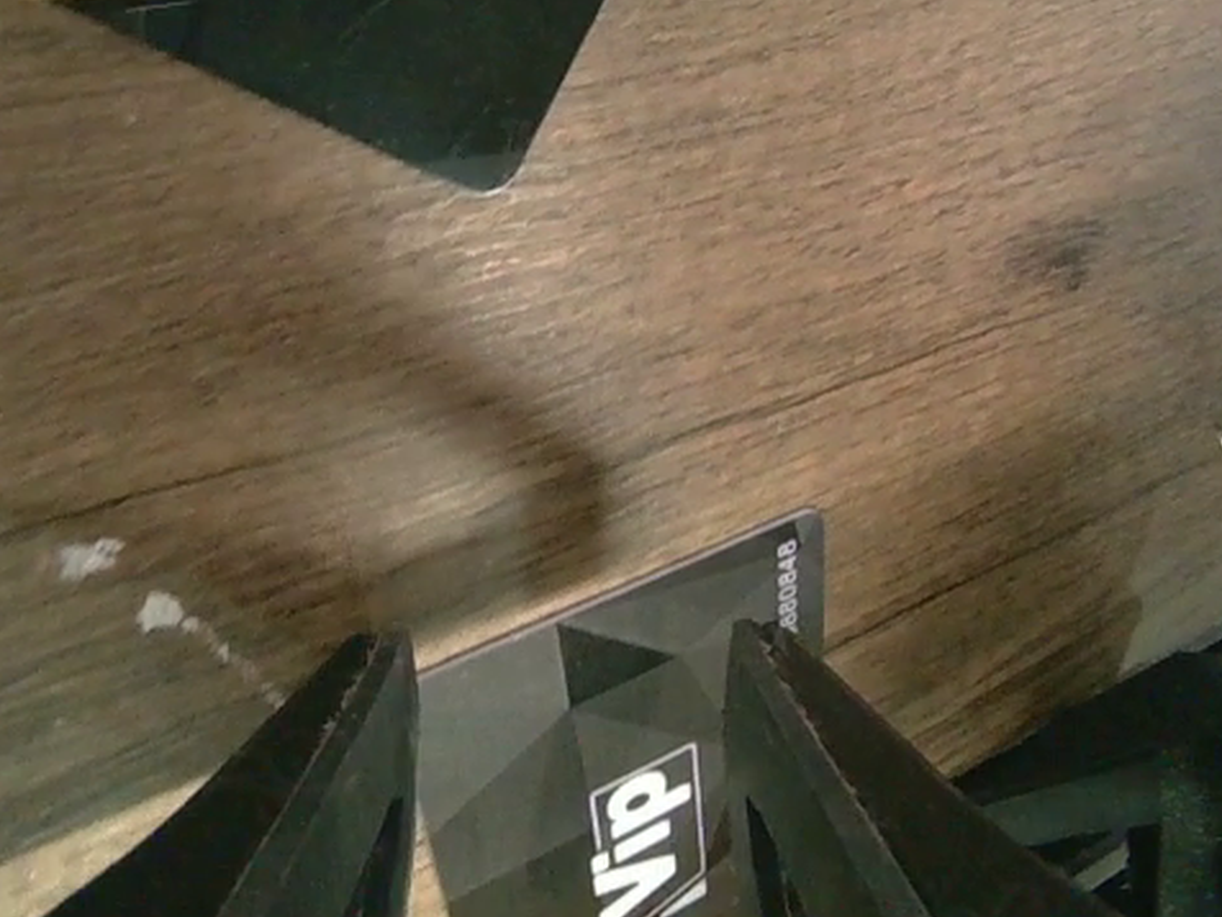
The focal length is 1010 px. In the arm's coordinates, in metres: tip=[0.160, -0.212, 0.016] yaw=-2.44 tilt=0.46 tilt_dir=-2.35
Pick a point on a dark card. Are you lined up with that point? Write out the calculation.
Dark card: at (571, 735)
Where the gripper would land: (524, 617)
Offset right in the picture ≈ 0.005 m
Offset up in the picture ≈ -0.019 m
Picture right, in the arm's axes = (cos(yaw), sin(yaw)) = (cos(-2.44), sin(-2.44)) = (-0.764, -0.645)
Picture up, in the arm's axes = (-sin(yaw), cos(yaw)) = (0.645, -0.764)
Move = offset right × picture right + offset up × picture up = 0.005 × (-0.764, -0.645) + (-0.019) × (0.645, -0.764) = (-0.016, 0.011) m
Target = tip + move = (0.160, -0.212) + (-0.016, 0.011) = (0.144, -0.201) m
Distance to move = √((-0.016)² + 0.011²) = 0.019 m
Lined up (within 0.02 m)? 0.019 < 0.02, so yes
